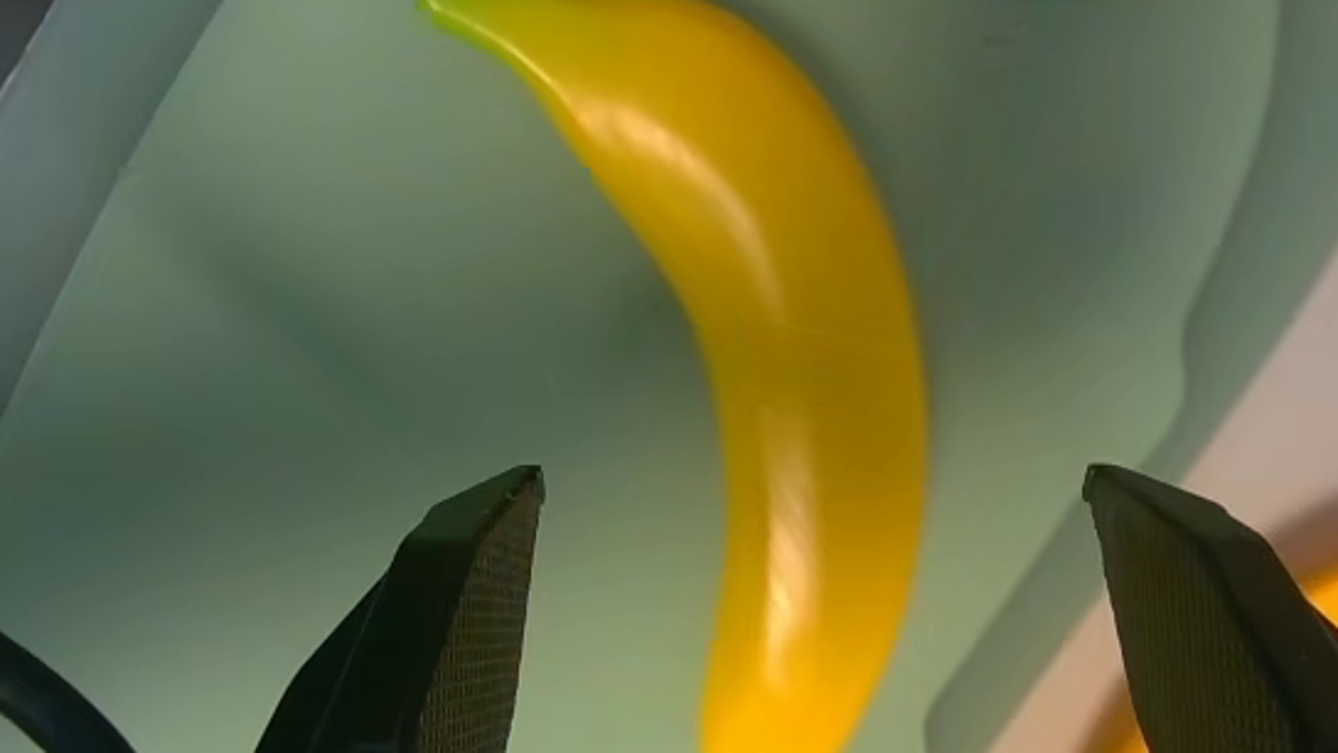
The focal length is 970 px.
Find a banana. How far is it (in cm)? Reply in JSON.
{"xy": [707, 136], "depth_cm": 14.8}
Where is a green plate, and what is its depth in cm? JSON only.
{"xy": [357, 294], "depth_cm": 16.5}
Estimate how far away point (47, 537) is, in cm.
16.4
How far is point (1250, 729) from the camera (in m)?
0.087
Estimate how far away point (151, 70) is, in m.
0.149
